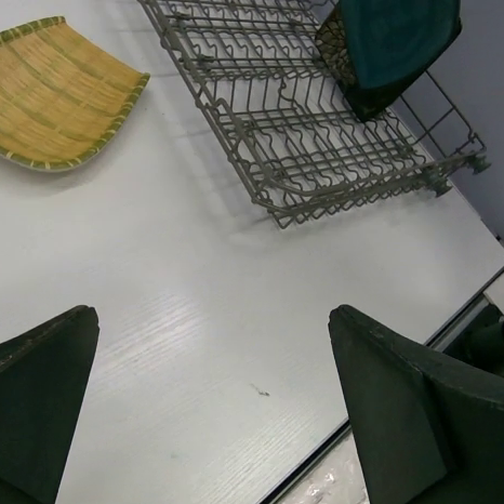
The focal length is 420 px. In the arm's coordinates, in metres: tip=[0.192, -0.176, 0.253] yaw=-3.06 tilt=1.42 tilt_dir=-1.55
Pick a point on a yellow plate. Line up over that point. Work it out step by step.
Yellow plate: at (36, 92)
Going straight down, the gripper lands at: (113, 422)
Error right in the picture ~ -0.127 m
Error up in the picture ~ 0.330 m
Picture right, in the arm's axes = (cos(yaw), sin(yaw)) = (cos(-3.06), sin(-3.06)) = (-0.997, -0.082)
Picture up, in the arm's axes = (-sin(yaw), cos(yaw)) = (0.082, -0.997)
Move = error right * picture right + error up * picture up = -0.127 * (-0.997, -0.082) + 0.330 * (0.082, -0.997) = (0.154, -0.319) m
New position = tip + move = (0.192, -0.176) + (0.154, -0.319) = (0.346, -0.495) m
Length of the move = sqrt(0.154**2 + (-0.319)**2) = 0.354 m
Lined up before moving (within 0.02 m)? 0.354 >= 0.02, so no
